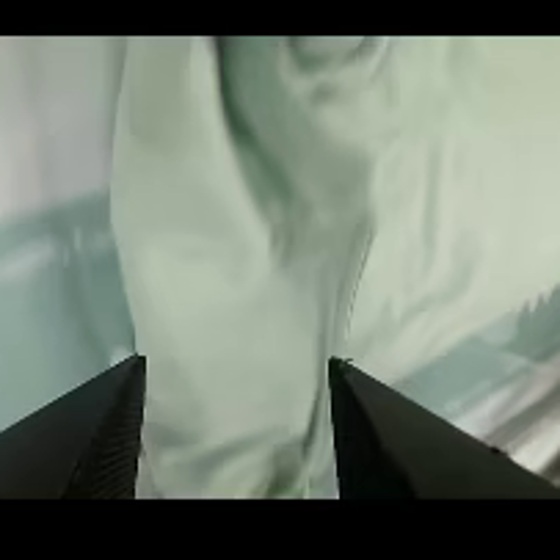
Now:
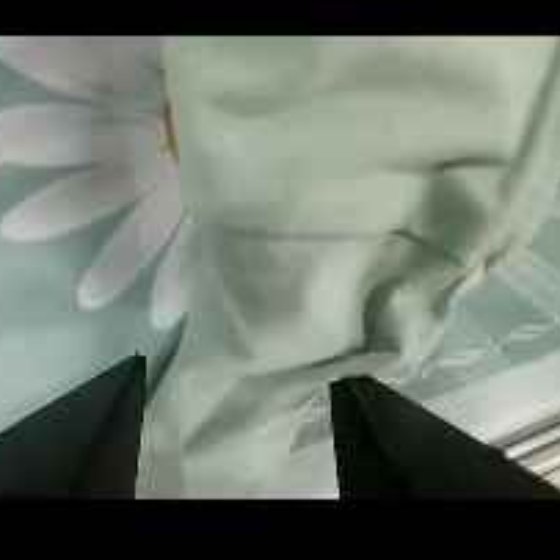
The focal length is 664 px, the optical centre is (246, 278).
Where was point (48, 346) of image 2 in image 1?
out of view
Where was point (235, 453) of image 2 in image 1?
out of view
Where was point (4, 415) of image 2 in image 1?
out of view
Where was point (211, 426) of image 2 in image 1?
out of view
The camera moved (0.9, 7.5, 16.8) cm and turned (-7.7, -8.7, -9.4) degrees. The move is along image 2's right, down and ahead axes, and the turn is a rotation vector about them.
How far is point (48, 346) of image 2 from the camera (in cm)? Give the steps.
Match in image 1: out of view, so can't triangulate
Depth by eye ≈ 17.0 cm
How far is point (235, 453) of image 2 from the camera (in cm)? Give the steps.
Match in image 1: out of view, so can't triangulate
Depth by eye ≈ 22.2 cm
